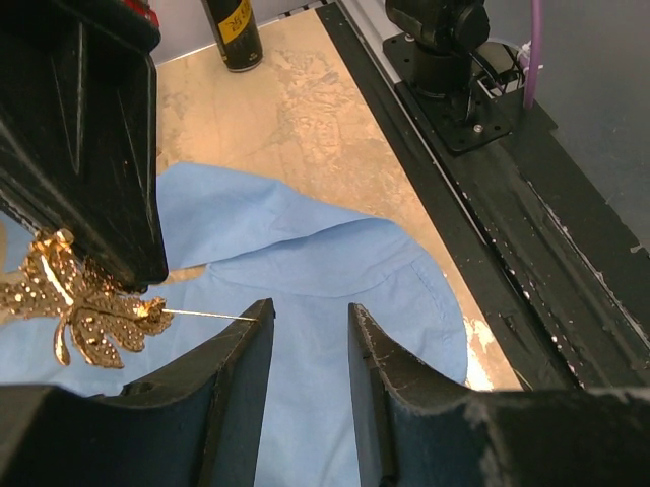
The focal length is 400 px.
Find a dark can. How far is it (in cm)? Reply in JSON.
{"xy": [231, 17], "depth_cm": 47.5}
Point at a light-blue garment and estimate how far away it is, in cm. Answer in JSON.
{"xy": [271, 242], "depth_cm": 39.5}
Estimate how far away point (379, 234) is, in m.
0.387
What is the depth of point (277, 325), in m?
0.365
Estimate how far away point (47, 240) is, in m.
0.101
